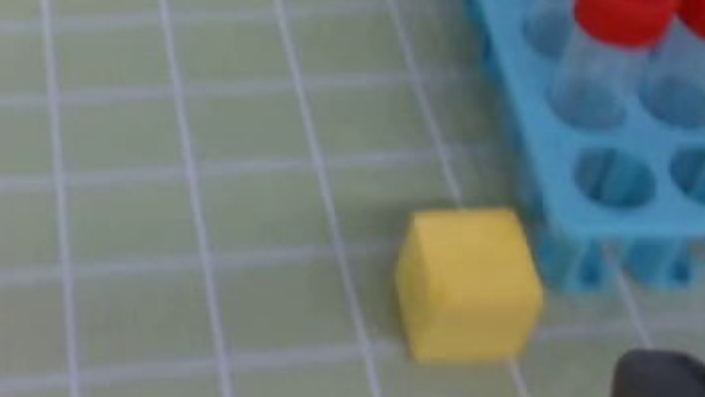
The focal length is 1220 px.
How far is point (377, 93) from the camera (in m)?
0.52
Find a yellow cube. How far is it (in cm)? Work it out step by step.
Location: (469, 281)
Opposite edges: (466, 208), (472, 362)
Size in pixels = sqrt((472 - 466)^2 + (362 - 208)^2) = 154 px
Physical size: about 5.3 cm
Depth = focal length * physical size / size in pixels = 1220 * 5.3 / 154 = 42.0 cm
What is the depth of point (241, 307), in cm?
43.6
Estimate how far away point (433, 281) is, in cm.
40.3
